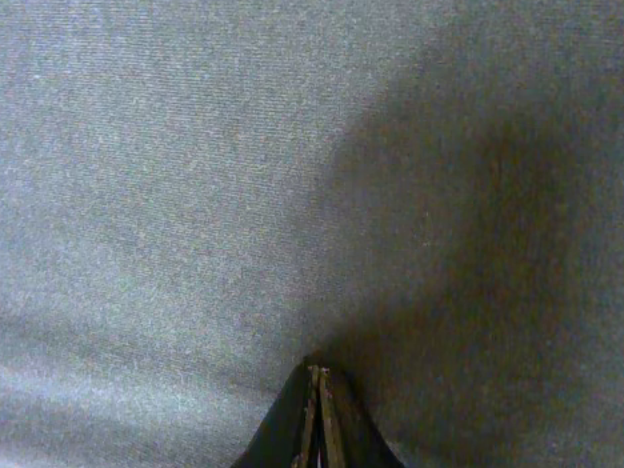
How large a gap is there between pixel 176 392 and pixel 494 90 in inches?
3.87

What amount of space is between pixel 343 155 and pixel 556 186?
3.9 cm

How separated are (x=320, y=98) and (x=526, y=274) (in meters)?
0.052

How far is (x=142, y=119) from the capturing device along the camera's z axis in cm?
9.6

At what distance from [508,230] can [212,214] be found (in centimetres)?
6.1

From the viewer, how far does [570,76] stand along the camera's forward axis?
0.237 ft

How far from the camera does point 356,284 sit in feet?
0.295

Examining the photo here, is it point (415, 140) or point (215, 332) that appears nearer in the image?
point (415, 140)

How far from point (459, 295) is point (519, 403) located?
0.083ft

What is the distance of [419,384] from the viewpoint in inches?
3.57

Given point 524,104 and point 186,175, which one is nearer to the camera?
point 524,104

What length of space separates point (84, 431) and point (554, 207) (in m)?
0.128

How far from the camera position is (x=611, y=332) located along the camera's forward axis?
0.079 m

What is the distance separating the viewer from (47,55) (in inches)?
3.90

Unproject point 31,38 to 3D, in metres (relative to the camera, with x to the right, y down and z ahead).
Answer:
(-0.064, -0.045, 0.099)

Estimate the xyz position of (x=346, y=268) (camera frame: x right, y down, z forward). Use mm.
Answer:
(7, 7, 90)

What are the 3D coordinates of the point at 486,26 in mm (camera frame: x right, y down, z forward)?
(30, -36, 74)

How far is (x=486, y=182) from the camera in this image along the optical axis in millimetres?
79

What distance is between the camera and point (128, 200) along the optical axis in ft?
0.331

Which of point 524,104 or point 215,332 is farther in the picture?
point 215,332

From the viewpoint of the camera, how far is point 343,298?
9.1 centimetres
